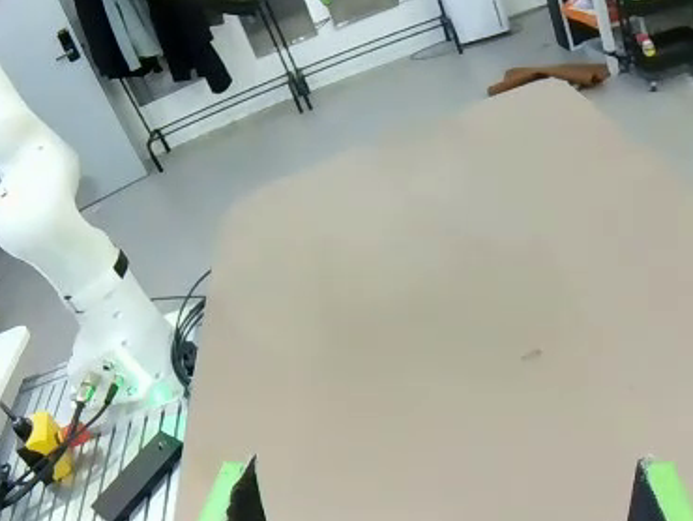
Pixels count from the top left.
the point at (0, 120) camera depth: 81 centimeters
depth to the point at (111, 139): 416 centimeters
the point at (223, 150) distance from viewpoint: 413 centimeters
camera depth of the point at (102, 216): 407 centimeters
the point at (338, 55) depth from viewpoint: 428 centimeters
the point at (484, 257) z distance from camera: 73 centimeters
